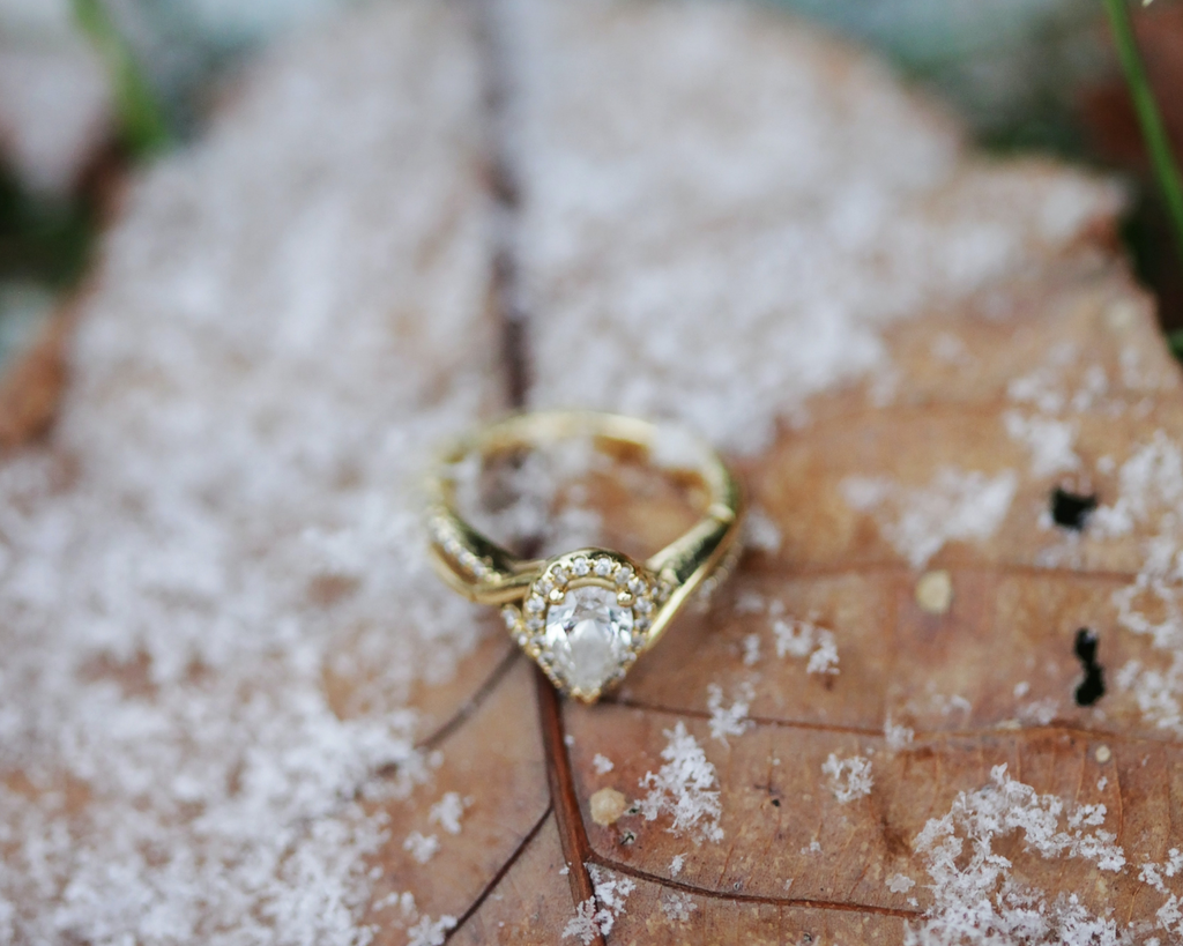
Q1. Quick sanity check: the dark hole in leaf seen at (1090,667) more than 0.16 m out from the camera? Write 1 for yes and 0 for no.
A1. 0

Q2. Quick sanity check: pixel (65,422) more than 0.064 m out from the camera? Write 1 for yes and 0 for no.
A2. 1

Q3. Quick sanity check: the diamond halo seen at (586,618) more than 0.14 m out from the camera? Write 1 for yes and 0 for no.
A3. 0

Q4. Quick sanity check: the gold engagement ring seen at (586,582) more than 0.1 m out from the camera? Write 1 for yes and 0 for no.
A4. 0

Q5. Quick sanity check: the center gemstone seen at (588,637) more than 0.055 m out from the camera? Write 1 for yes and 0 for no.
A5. 1

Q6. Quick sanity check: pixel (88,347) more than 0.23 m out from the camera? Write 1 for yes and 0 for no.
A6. 0

